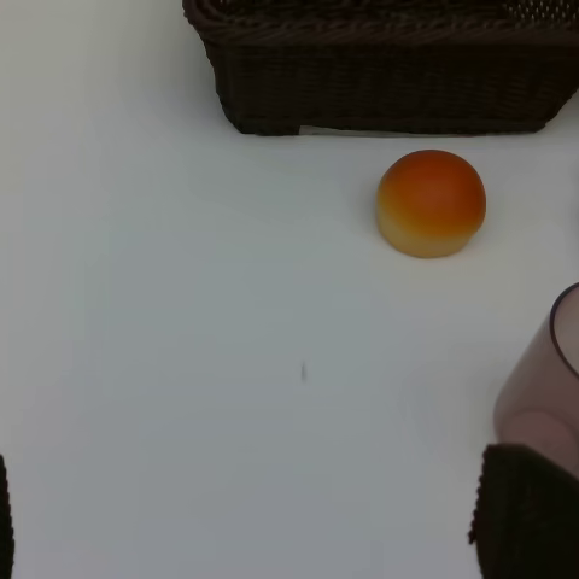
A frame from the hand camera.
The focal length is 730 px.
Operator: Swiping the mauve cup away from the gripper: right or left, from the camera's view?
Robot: right
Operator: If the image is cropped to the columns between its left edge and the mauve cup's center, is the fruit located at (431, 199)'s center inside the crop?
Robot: yes
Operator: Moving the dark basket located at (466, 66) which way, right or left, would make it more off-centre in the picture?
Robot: right
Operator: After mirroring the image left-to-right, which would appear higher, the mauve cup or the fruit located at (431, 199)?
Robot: the fruit
